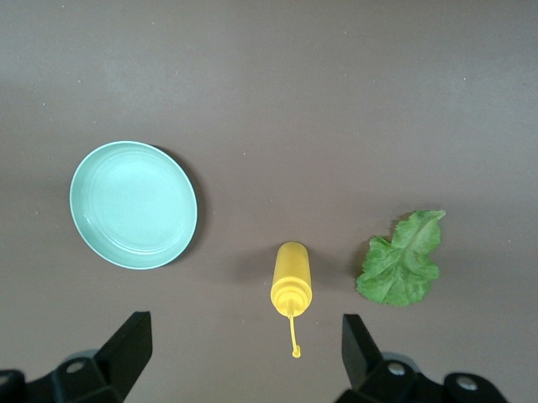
Suppose a hand presses on the camera-view right side of the green lettuce leaf and shoves it sideways; will the green lettuce leaf go away from the gripper or toward the gripper?
toward the gripper
Suppose someone exchanges the positions of the yellow squeeze bottle at (292,283) and the green lettuce leaf; where would the green lettuce leaf sit relative to the yellow squeeze bottle at (292,283) in the photo, left or right?
left
For the shortest reach from an image edge to the mint green plate at (131,196), should the arm enter from the left or right edge?
left
